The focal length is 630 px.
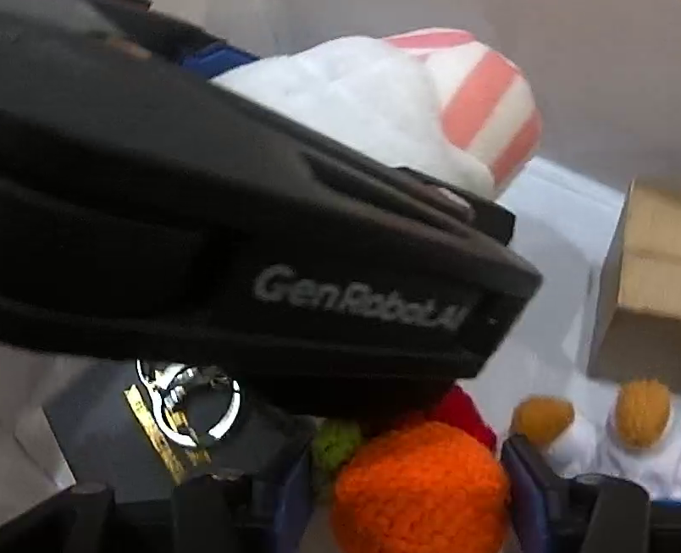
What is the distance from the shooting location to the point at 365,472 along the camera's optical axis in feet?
0.382

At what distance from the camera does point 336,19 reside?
22.3cm

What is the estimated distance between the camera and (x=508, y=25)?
0.183 metres

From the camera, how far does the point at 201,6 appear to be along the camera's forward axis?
0.240 metres

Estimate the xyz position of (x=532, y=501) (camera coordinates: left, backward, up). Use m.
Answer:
(-0.033, -0.102, -0.039)

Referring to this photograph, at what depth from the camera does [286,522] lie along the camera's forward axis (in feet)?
0.335

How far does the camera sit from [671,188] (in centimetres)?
16.6

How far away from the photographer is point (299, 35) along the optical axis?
0.797 ft

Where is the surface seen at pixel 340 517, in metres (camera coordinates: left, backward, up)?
(0.001, -0.116, -0.046)

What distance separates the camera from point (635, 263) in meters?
0.158

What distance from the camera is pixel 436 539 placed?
0.106 m
